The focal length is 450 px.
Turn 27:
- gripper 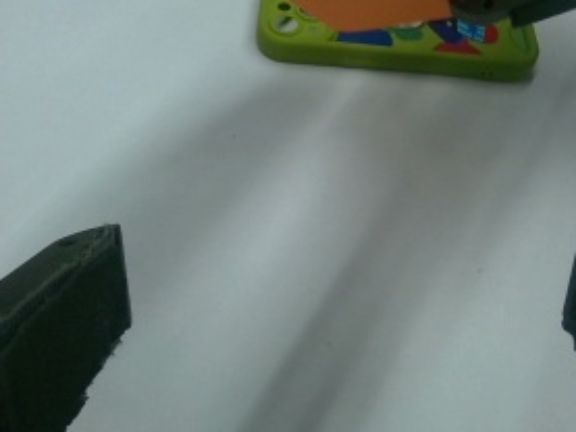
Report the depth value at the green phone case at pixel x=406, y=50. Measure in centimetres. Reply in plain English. As far as I can tell, the green phone case at pixel x=406, y=50 is 23.1 cm from the camera.
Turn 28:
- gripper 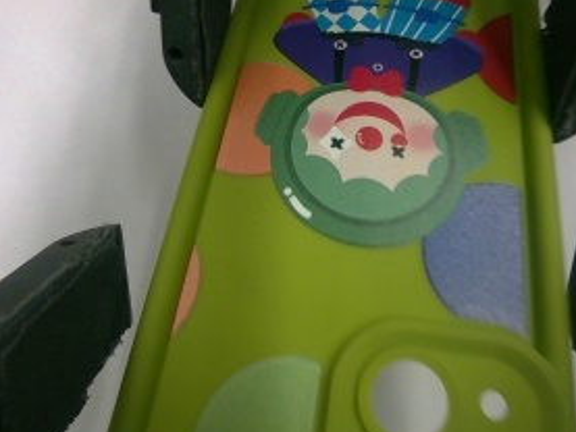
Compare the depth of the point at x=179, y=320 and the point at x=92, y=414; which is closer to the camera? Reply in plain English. When the point at x=179, y=320 and the point at x=92, y=414 are compared by distance to the camera, the closer is the point at x=179, y=320.
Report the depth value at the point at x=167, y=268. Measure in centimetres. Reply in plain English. The point at x=167, y=268 is at a depth of 8.6 cm.
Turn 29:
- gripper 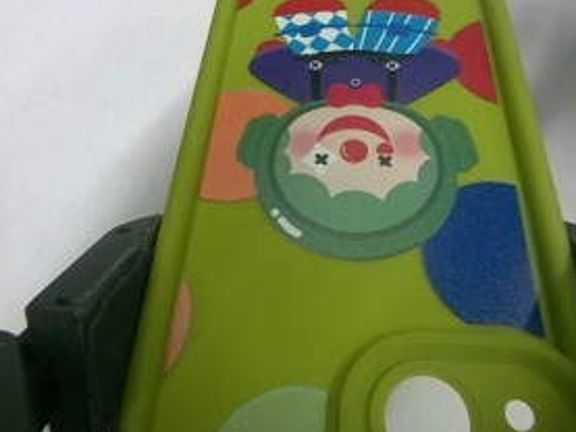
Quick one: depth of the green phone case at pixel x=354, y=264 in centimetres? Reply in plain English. The green phone case at pixel x=354, y=264 has a depth from the camera of 7.7 cm.
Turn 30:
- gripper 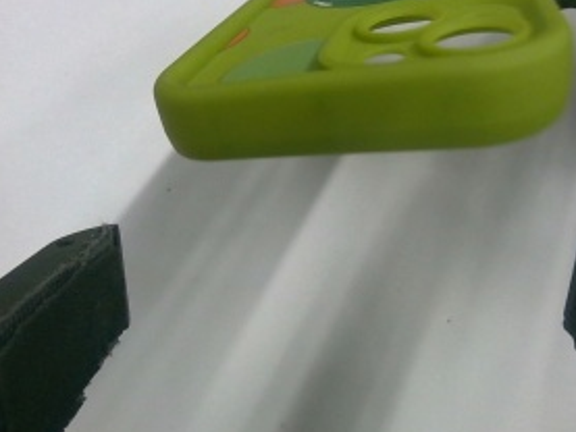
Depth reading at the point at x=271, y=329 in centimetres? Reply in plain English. Measured from the camera, the point at x=271, y=329 is 17.0 cm away.
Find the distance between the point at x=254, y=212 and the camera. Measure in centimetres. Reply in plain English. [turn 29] The distance between the lens and the point at x=254, y=212 is 8.3 cm.
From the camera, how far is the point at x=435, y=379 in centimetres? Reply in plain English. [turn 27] The point at x=435, y=379 lies at roughly 17.1 cm from the camera.
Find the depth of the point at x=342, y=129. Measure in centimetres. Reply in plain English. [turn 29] The estimated depth of the point at x=342, y=129 from the camera is 8.9 cm.
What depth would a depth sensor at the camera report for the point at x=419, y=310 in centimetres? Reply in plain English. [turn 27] Looking through the camera, the point at x=419, y=310 is about 18.3 cm away.
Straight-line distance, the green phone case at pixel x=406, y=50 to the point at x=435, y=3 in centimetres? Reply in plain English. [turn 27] The distance separating the green phone case at pixel x=406, y=50 and the point at x=435, y=3 is roughly 8.6 cm.
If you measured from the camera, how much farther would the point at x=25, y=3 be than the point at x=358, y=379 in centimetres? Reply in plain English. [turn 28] Compared with the point at x=358, y=379, the point at x=25, y=3 is farther from the lens by 14.0 cm.
